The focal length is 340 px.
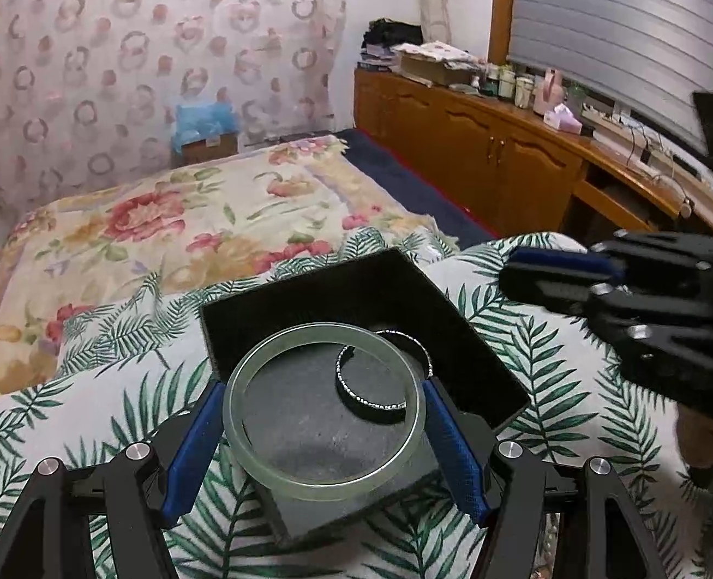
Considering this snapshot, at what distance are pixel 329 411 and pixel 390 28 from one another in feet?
6.995

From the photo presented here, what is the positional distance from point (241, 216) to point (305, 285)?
74.6 centimetres

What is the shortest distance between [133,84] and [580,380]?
201.2 centimetres

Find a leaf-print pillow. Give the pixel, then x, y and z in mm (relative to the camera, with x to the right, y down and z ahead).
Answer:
(571, 379), at (168, 67, 214)

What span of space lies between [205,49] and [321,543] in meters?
2.013

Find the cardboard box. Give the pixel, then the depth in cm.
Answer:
(209, 145), 148.0 cm

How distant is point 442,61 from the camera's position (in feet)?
4.175

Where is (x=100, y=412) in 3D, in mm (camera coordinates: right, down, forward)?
(-167, 81, 162)

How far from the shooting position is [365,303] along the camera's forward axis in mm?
220

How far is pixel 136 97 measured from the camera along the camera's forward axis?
4.173ft

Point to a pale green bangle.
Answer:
(323, 412)

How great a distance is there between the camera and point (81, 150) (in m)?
1.235

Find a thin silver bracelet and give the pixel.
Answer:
(372, 390)

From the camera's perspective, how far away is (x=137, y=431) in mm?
160

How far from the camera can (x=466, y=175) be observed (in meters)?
1.467

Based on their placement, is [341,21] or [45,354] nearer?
[45,354]

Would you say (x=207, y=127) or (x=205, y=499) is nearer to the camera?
(x=205, y=499)

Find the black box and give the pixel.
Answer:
[364, 303]

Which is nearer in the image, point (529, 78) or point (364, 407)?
point (364, 407)

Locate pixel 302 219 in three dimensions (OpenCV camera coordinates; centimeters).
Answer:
(-13.7, -17.9, 84.4)

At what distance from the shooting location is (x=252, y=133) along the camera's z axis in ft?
5.803

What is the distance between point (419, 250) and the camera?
0.738m
